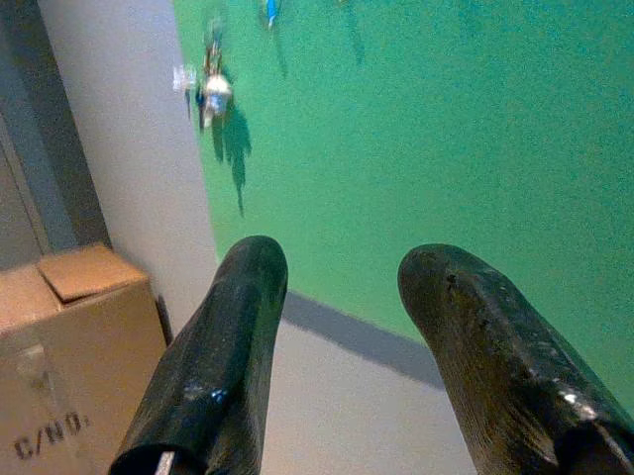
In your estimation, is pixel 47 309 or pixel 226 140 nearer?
pixel 226 140

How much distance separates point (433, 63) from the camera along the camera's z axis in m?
0.24

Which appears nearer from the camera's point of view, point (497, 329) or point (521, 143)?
point (497, 329)

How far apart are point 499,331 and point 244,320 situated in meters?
0.04

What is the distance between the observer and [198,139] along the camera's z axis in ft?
1.66

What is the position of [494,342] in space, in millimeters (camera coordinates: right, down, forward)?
(29, 18, 64)

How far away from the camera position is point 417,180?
0.27m

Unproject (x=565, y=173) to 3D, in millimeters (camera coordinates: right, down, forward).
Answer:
(127, -30, 203)

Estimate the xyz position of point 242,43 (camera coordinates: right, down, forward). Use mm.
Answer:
(-74, -184, 385)

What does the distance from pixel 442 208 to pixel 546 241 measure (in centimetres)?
6.6

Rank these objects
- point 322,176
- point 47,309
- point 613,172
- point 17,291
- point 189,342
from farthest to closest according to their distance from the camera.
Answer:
point 17,291, point 47,309, point 322,176, point 613,172, point 189,342

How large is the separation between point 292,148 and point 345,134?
2.81 inches

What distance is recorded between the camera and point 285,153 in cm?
37.9

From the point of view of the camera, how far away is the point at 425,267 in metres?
0.09

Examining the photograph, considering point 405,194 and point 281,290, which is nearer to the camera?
point 281,290

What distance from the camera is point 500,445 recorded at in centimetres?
6.3

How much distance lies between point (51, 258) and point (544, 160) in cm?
106.0

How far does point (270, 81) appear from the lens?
367mm

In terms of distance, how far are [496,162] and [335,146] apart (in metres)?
0.13

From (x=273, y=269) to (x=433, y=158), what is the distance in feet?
0.65

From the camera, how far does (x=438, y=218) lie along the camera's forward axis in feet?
0.88

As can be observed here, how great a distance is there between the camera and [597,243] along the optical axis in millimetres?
200

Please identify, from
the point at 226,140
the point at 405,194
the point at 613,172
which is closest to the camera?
the point at 613,172
